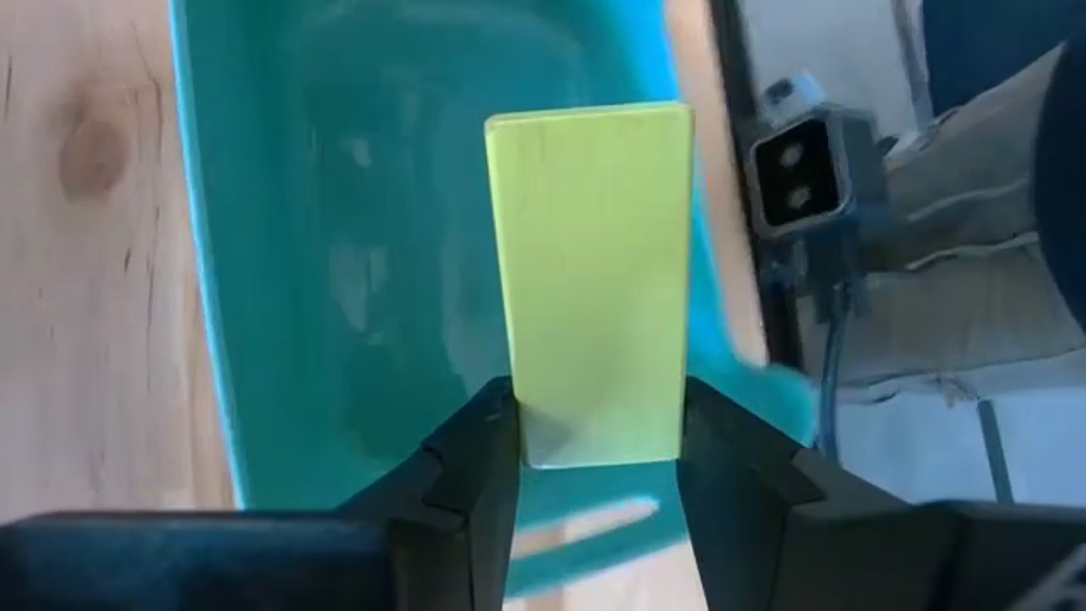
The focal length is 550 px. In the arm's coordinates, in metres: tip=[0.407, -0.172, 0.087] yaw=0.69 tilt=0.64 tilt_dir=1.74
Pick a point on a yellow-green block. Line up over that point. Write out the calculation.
Yellow-green block: at (589, 280)
Spot straight below the gripper: (597, 406)
Error right in the picture ≈ -0.013 m
Error up in the picture ≈ 0.019 m
Picture right, in the arm's axes = (cos(yaw), sin(yaw)) = (cos(0.69), sin(0.69)) = (0.771, 0.637)
Picture up, in the arm's axes = (-sin(yaw), cos(yaw)) = (-0.637, 0.771)
Move = error right * picture right + error up * picture up = -0.013 * (0.771, 0.637) + 0.019 * (-0.637, 0.771) = (-0.022, 0.006) m
Goal = tip + move = (0.407, -0.172) + (-0.022, 0.006) = (0.385, -0.166) m
Length of the move = sqrt((-0.022)^2 + 0.006^2) = 0.023 m
Already lined up (within 0.02 m)? 0.023 >= 0.02, so no
